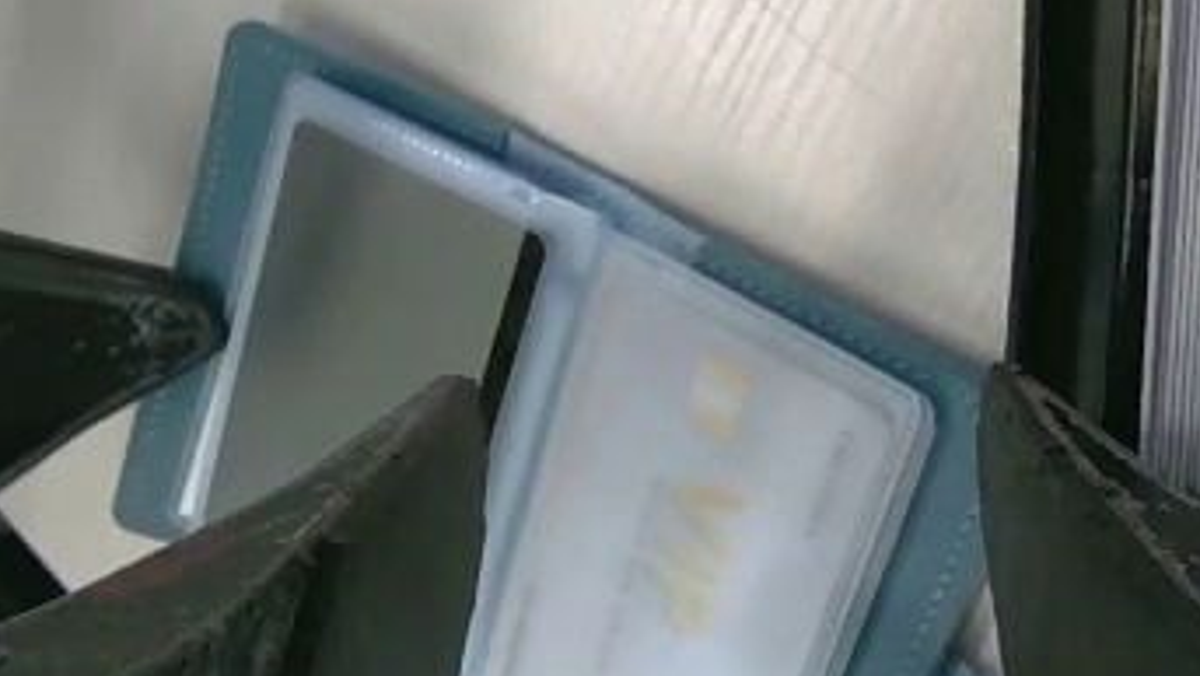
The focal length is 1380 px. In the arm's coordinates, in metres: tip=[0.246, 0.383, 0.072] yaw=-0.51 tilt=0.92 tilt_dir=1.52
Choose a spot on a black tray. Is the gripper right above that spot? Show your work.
Black tray: pixel (1079, 1)
Going straight down, the gripper lands at: (942, 332)
Error right in the picture: about 0.034 m
Error up in the picture: about 0.043 m
Picture right, in the arm's axes = (cos(yaw), sin(yaw)) = (cos(-0.51), sin(-0.51)) = (0.873, -0.488)
Picture up, in the arm's axes = (-sin(yaw), cos(yaw)) = (0.488, 0.873)
Move = error right * picture right + error up * picture up = 0.034 * (0.873, -0.488) + 0.043 * (0.488, 0.873) = (0.051, 0.021) m
Goal = tip + move = (0.246, 0.383) + (0.051, 0.021) = (0.297, 0.404) m
Length of the move = sqrt(0.051^2 + 0.021^2) = 0.055 m
Lined up (within 0.02 m)? 0.055 >= 0.02, so no
